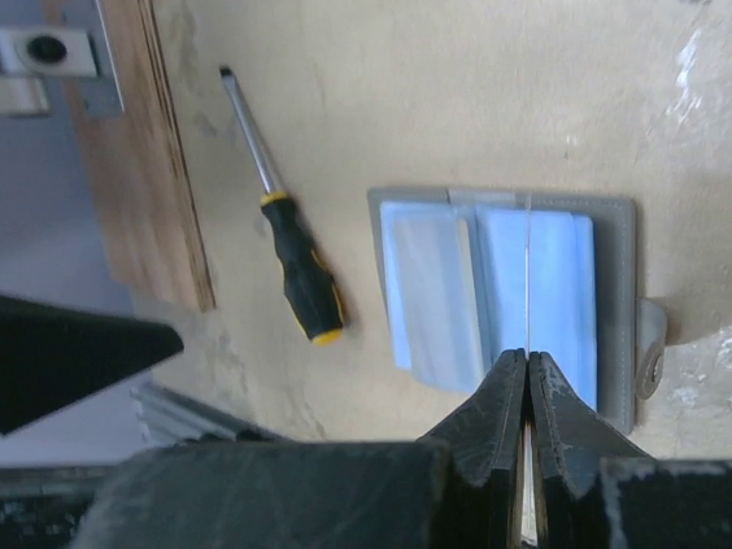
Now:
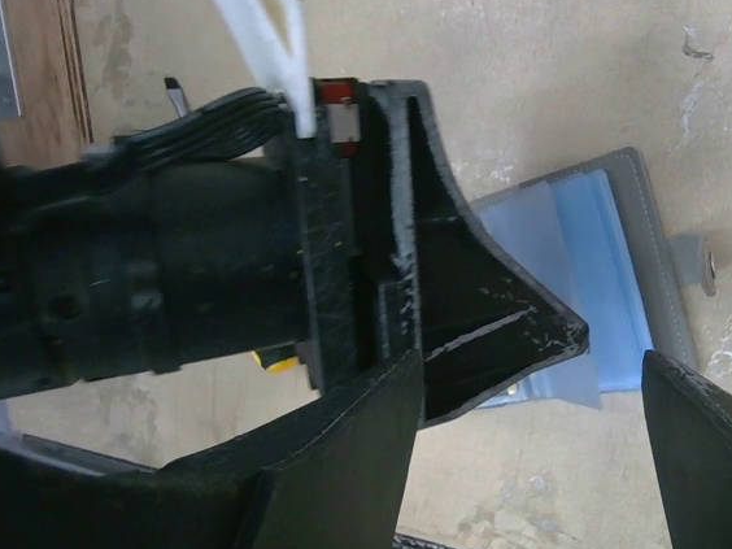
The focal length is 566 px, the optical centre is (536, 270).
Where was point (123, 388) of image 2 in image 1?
[221, 351]
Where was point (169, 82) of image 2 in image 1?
[224, 73]
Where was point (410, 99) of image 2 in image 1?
moved
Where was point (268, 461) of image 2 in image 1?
on the gripper
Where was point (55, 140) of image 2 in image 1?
[149, 131]
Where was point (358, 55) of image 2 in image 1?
[370, 31]
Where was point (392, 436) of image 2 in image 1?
on the gripper
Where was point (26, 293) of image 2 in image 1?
moved
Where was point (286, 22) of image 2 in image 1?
moved
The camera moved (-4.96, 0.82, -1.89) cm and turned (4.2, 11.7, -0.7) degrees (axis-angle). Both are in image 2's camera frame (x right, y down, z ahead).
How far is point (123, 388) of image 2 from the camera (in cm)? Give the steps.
In image 1: (221, 351)
Lens distortion: small
With the camera's turn undone = (221, 351) rotated by (-4.2, -11.7, 0.7) degrees = (40, 405)
Disparity in x = 40 - 123 = -83 px
Pixels from centre = 40 - 536 = -496 px
Depth = (focal length * move right - pixels from centre * move ahead) / disparity = (566 * (-4.96) - (-496) * (-1.89)) / (-83) = (-2807.36 - 937.44) / (-83) = -3744.8 / (-83) = 45.1 cm
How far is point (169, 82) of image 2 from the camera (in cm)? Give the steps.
In image 1: (224, 73)
Lens distortion: small
With the camera's turn undone = (224, 73) rotated by (-4.2, -11.7, 0.7) degrees = (65, 88)
Disparity in x = 65 - 169 = -104 px
Pixels from centre = 65 - 536 = -471 px
Depth = (focal length * move right - pixels from centre * move ahead) / disparity = (566 * (-4.96) - (-471) * (-1.89)) / (-104) = (-2807.36 - 890.19) / (-104) = -3697.55 / (-104) = 35.6 cm
